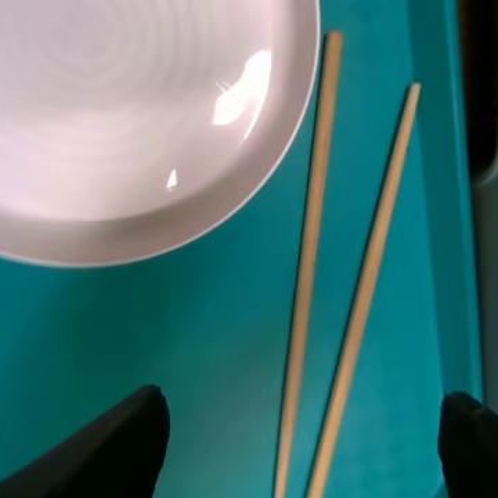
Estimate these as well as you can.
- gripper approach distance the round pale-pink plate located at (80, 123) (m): 0.118
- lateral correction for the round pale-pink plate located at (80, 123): left
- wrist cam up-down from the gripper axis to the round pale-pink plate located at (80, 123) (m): 0.038 up
